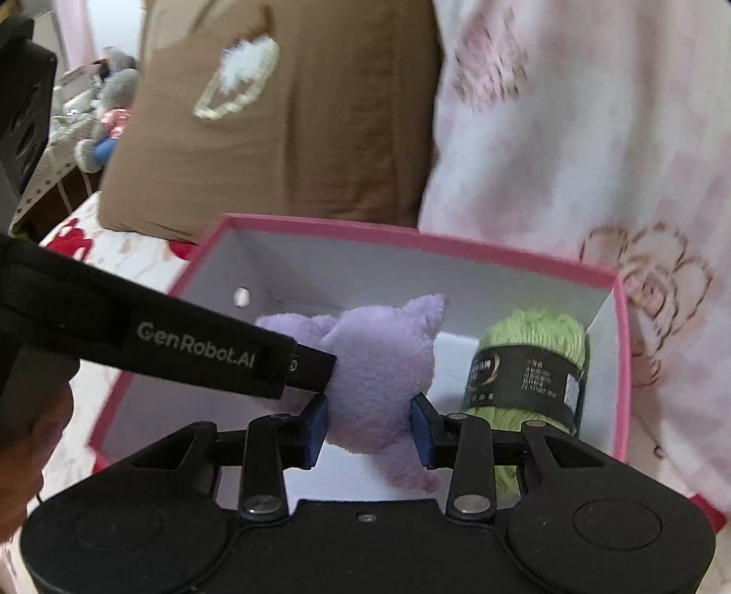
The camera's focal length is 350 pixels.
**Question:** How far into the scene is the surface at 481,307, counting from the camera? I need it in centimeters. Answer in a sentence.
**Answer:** From the viewpoint of this photo, the surface at 481,307 is 23.3 cm away.

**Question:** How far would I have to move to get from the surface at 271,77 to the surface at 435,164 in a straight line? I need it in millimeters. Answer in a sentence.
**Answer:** The direct distance between the surface at 271,77 and the surface at 435,164 works out to 165 mm.

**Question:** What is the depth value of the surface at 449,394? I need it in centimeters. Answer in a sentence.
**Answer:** The surface at 449,394 has a depth from the camera of 24.9 cm.

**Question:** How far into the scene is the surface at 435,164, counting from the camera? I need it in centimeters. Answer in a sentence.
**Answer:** In this image, the depth of the surface at 435,164 is roughly 27.4 cm.

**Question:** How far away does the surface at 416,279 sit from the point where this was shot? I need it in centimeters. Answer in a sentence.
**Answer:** From the viewpoint of this photo, the surface at 416,279 is 23.8 cm away.

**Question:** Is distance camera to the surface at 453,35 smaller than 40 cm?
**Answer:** Yep

